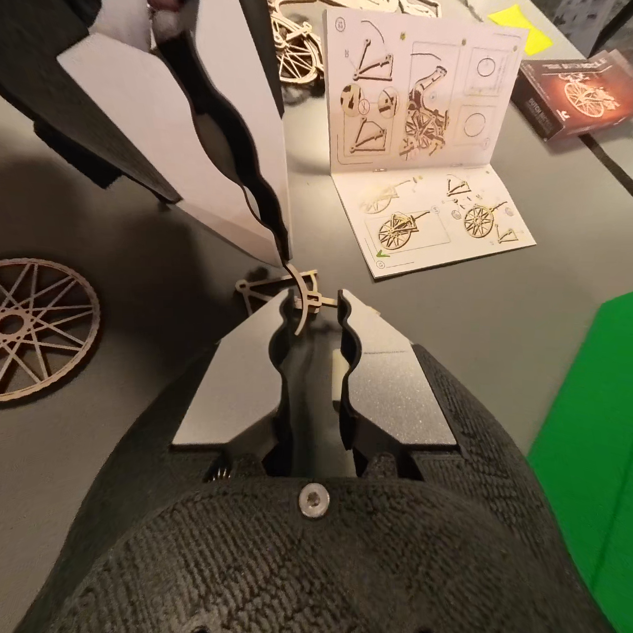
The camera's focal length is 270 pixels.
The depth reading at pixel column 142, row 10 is 3.4 in.
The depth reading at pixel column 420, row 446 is 2.5 in.
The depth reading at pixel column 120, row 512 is 2.0 in.
